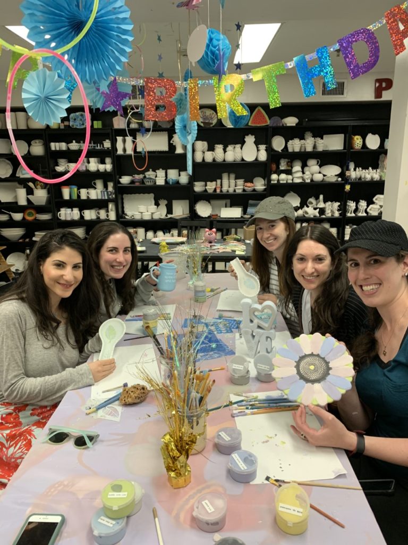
Does the paintbrush at (320, 484) measure less than 0.02m from side to side? True or false?
=> true
Compare the ceramic flower plate at (313, 369) with the paintbrush at (320, 484): which one is closer to the camera? Answer in a sentence.
=> Of the ceramic flower plate at (313, 369) and the paintbrush at (320, 484), the camera is closer to the paintbrush.
I need the actual distance from the paintbrush at (320, 484) to the ceramic flower plate at (313, 369), not the on-screen one. [metres] Answer in a sentence.
=> The actual distance between the paintbrush at (320, 484) and the ceramic flower plate at (313, 369) is close to 0.28m.
Give me the width of the ceramic flower plate at (313, 369), please. [metres] Answer in a sentence.
=> The real width of the ceramic flower plate at (313, 369) is roughly 0.20m.
the depth at the woman wearing gray baseball cap at (272, 252)? [metres] Answer in a sentence.
=> The woman wearing gray baseball cap at (272, 252) lies at roughly 2.30m from the camera.
